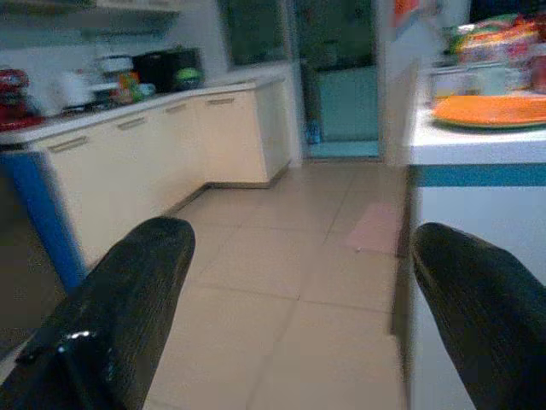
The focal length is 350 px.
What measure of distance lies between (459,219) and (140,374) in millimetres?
626

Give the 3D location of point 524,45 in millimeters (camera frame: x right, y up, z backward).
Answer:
(581, 375, -799)

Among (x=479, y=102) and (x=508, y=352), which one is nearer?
(x=508, y=352)

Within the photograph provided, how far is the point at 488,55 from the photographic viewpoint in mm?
821

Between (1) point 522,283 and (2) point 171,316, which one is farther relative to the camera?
(2) point 171,316

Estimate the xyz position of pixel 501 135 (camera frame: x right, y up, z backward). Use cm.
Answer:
(34.9, 10.9, -53.0)

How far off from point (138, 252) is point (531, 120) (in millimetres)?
623

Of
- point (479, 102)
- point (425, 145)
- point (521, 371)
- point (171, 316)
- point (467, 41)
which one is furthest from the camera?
point (467, 41)

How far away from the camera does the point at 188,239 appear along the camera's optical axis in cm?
9.8

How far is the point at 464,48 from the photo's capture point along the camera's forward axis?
2.724ft

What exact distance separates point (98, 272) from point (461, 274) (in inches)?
3.09

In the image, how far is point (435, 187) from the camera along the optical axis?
58.1cm

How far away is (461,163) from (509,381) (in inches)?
21.29

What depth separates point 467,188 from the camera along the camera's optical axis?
0.56 metres

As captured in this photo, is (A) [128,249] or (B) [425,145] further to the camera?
(B) [425,145]

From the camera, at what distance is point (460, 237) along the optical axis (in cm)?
8.6

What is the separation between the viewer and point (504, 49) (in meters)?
0.81

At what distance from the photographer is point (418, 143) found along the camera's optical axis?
550 millimetres

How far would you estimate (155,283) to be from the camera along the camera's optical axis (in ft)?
0.24

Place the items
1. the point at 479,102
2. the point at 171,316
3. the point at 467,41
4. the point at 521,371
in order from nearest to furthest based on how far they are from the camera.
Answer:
the point at 521,371, the point at 171,316, the point at 479,102, the point at 467,41

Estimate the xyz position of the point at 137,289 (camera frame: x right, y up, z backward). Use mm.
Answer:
(-27, -16, -66)

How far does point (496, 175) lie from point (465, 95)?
29.7 centimetres

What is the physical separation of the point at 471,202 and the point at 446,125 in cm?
15.3
